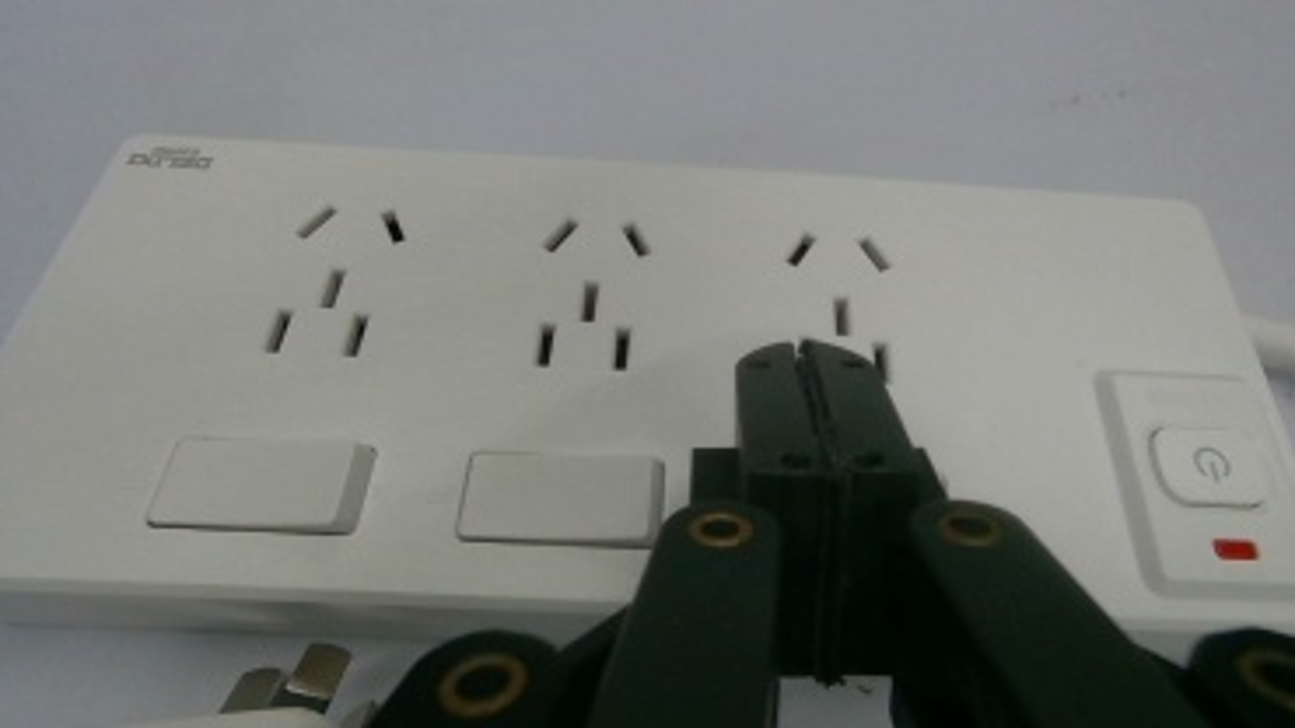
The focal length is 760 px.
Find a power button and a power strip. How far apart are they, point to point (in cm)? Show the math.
Power button: at (1209, 460), depth ≈ 12.3 cm
Power strip: at (358, 390), depth ≈ 12.0 cm
Gap in the image plane ≈ 13.7 cm
Depth gap = 12.3 − 12.0 = 0.3 cm
Total distance = √(gap in the image plane² + depth gap²) = √(13.7² + 0.3²) = 13.7 cm
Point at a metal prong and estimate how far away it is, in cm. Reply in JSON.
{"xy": [253, 691], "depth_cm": 11.3}
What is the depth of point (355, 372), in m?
0.122
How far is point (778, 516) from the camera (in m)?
0.080
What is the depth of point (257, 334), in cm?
12.4
